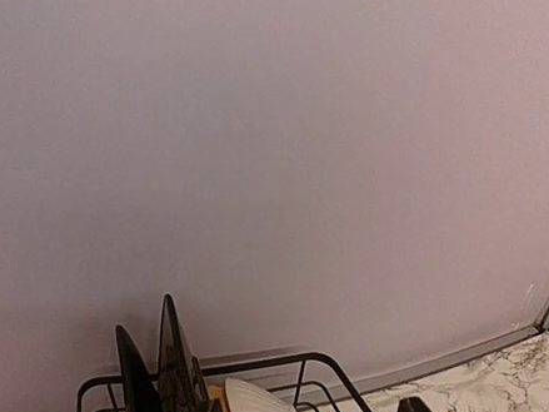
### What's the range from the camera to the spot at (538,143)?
487 mm.

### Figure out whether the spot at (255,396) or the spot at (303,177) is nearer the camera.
The spot at (255,396).

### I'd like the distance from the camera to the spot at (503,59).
408 mm.

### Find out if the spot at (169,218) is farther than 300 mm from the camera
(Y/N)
Y.

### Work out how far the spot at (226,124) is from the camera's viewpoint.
341 mm.

